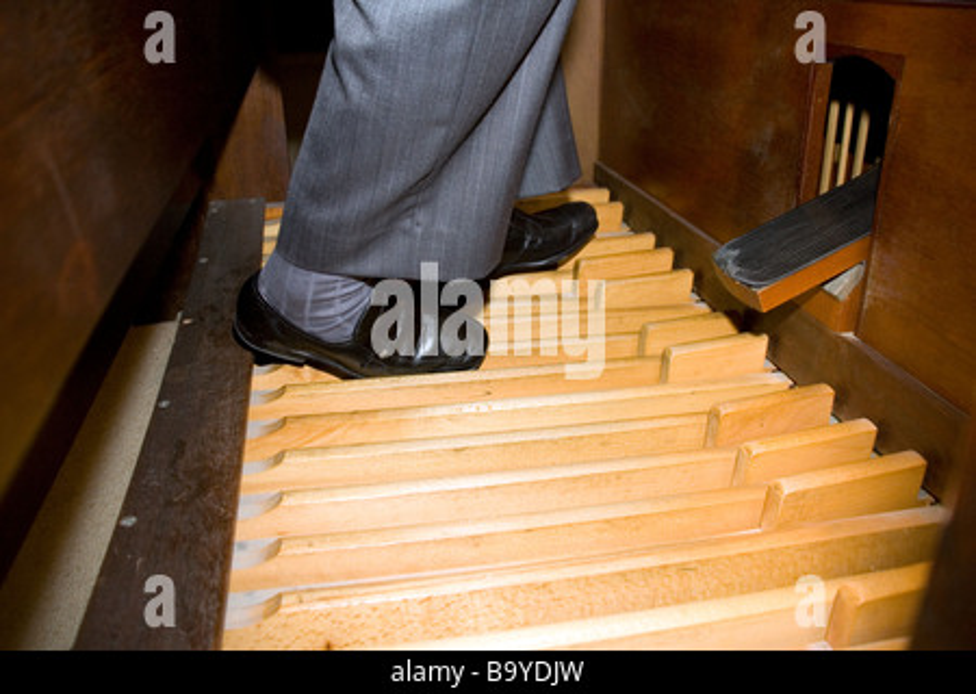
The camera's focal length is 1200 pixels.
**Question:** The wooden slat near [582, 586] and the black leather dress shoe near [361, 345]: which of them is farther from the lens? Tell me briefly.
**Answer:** Looks like the black leather dress shoe.

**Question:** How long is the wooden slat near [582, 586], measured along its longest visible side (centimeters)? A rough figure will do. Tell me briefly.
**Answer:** 62cm or so.

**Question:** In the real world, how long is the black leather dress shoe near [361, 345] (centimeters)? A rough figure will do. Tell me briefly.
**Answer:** Approximately 28cm.

